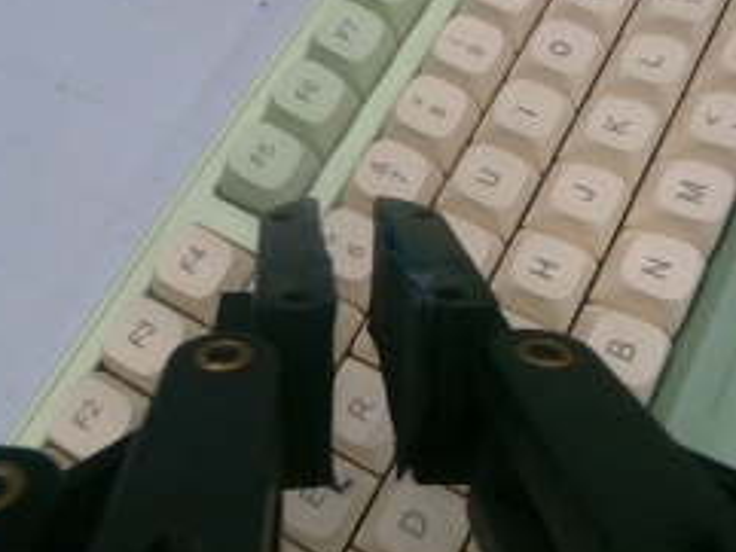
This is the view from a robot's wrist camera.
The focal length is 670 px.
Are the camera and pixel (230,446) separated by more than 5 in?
No
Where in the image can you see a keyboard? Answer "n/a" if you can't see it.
(584,132)
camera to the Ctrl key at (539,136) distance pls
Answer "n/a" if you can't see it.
n/a
